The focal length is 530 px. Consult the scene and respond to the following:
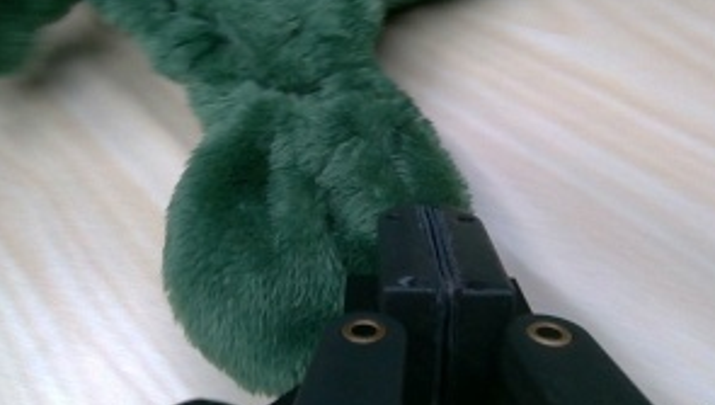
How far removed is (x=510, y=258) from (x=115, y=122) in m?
0.132

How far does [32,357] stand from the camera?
0.460 feet

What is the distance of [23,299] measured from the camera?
0.149 meters

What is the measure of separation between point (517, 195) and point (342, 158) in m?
0.059

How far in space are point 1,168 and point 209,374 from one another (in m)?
0.103

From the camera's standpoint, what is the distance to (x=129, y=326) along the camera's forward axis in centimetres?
14.1

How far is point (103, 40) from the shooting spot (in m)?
0.195

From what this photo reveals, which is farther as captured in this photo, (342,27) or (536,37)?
(536,37)

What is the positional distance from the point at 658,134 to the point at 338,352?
0.409 feet

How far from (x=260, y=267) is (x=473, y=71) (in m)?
0.104

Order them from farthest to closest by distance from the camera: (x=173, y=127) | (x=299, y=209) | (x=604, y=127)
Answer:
1. (x=173, y=127)
2. (x=604, y=127)
3. (x=299, y=209)

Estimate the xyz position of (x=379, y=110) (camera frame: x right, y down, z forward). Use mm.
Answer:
(5, -21, 120)

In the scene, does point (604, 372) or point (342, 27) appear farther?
point (342, 27)

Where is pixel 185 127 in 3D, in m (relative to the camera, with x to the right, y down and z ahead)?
(-0.055, -0.024, 0.170)

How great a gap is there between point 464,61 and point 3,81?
0.535 feet

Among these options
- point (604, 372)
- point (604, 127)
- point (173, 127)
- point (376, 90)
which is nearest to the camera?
point (604, 372)

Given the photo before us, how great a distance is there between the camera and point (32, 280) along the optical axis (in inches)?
5.96

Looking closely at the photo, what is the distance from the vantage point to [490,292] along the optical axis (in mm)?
75

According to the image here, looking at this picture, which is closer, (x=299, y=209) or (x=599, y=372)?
(x=599, y=372)

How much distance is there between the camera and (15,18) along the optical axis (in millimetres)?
164

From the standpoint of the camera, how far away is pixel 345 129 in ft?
0.377

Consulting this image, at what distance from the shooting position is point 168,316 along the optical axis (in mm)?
140

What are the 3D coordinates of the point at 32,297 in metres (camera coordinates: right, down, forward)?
(-0.091, 0.026, 0.149)
